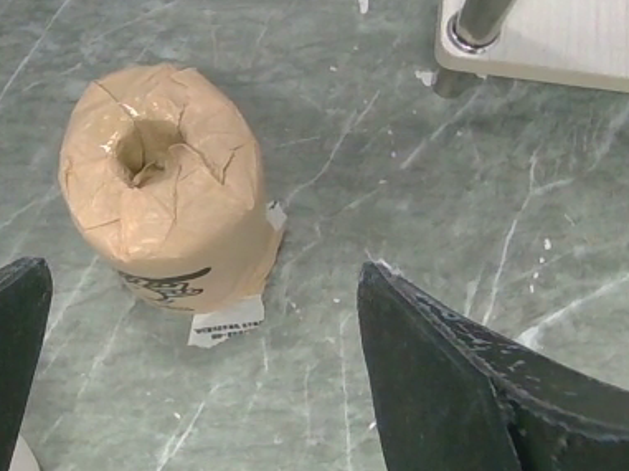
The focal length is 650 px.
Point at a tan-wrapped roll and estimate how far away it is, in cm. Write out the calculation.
Position in the image: (160, 161)
Endpoints: (74, 222), (259, 160)
Size in the image = sqrt((259 - 74)^2 + (222 - 160)^2) = 195 px
Physical size ≈ 9.3 cm
Depth = focal length * physical size / size in the image = 650 * 9.3 / 195 = 31.0 cm
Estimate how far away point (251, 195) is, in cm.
30.5
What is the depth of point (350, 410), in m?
0.382
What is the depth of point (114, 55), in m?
0.466
